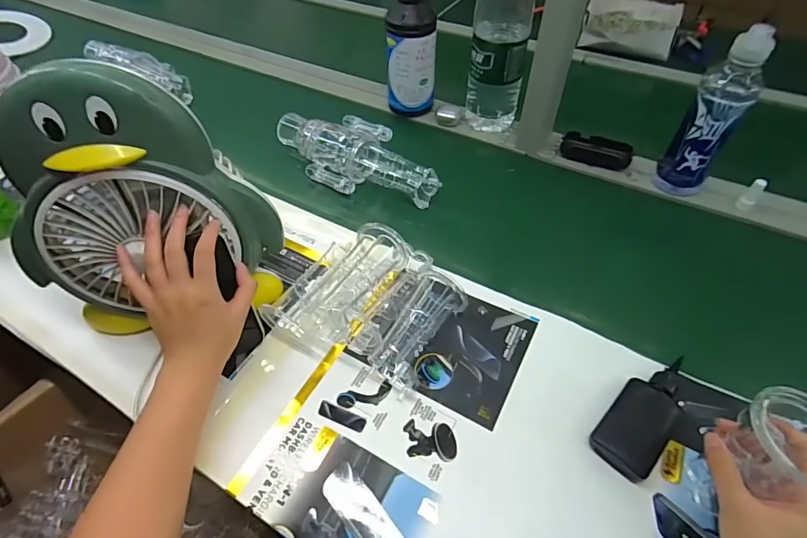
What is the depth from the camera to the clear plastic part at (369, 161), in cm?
71.4
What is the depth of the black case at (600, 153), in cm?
74.4
